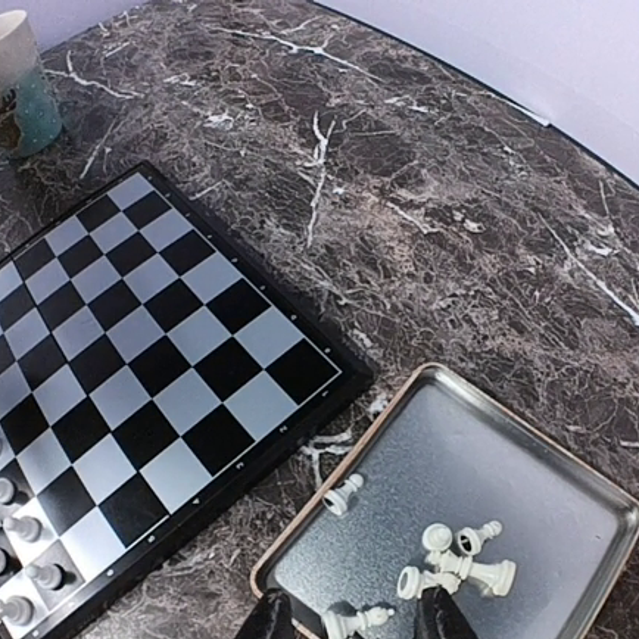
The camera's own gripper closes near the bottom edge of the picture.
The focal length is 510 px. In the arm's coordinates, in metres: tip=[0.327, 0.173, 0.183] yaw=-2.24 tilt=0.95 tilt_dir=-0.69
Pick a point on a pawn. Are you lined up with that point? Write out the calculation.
Pawn: pixel (342, 626)
Going straight down, the gripper lands at: (346, 611)
Gap right in the picture ≈ -0.002 m
Gap up in the picture ≈ -0.008 m
Picture right, in the arm's axes = (cos(yaw), sin(yaw)) = (cos(-2.24), sin(-2.24)) = (-0.620, -0.784)
Picture up, in the arm's axes = (-sin(yaw), cos(yaw)) = (0.784, -0.620)
Move = gap right * picture right + gap up * picture up = -0.002 * (-0.620, -0.784) + (-0.008) * (0.784, -0.620) = (-0.005, 0.007) m
New position = tip + move = (0.327, 0.173) + (-0.005, 0.007) = (0.322, 0.180) m
Length of the move = sqrt((-0.005)^2 + 0.007^2) = 0.009 m
Lined up (within 0.02 m)? 0.009 < 0.02, so yes
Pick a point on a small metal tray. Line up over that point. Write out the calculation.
Small metal tray: pixel (446, 457)
Going straight down, the gripper lands at: (346, 611)
Gap right in the picture ≈ 0.057 m
Gap up in the picture ≈ 0.087 m
Picture right, in the arm's axes = (cos(yaw), sin(yaw)) = (cos(-2.24), sin(-2.24)) = (-0.620, -0.784)
Picture up, in the arm's axes = (-sin(yaw), cos(yaw)) = (0.784, -0.620)
Move = gap right * picture right + gap up * picture up = 0.057 * (-0.620, -0.784) + 0.087 * (0.784, -0.620) = (0.033, -0.099) m
New position = tip + move = (0.327, 0.173) + (0.033, -0.099) = (0.360, 0.074) m
Length of the move = sqrt(0.033^2 + (-0.099)^2) = 0.104 m
Lined up before moving (within 0.02 m)? 0.104 >= 0.02, so no
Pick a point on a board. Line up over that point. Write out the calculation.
Board: pixel (146, 371)
Going straight down, the gripper lands at: (346, 611)
Gap right in the picture ≈ -0.125 m
Gap up in the picture ≈ 0.133 m
Picture right, in the arm's axes = (cos(yaw), sin(yaw)) = (cos(-2.24), sin(-2.24)) = (-0.620, -0.784)
Picture up, in the arm's axes = (-sin(yaw), cos(yaw)) = (0.784, -0.620)
Move = gap right * picture right + gap up * picture up = -0.125 * (-0.620, -0.784) + 0.133 * (0.784, -0.620) = (0.182, 0.016) m
New position = tip + move = (0.327, 0.173) + (0.182, 0.016) = (0.509, 0.189) m
Length of the move = sqrt(0.182^2 + 0.016^2) = 0.183 m
Lined up before moving (within 0.02 m)? 0.183 >= 0.02, so no
